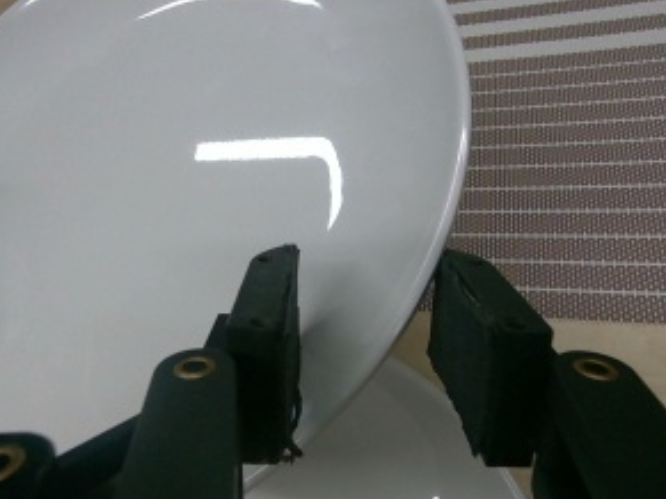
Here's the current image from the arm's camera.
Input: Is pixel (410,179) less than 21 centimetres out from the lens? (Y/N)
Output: Y
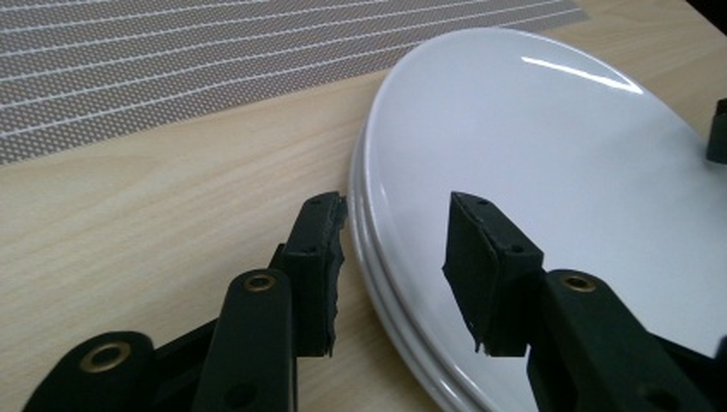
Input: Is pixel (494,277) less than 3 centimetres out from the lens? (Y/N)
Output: N
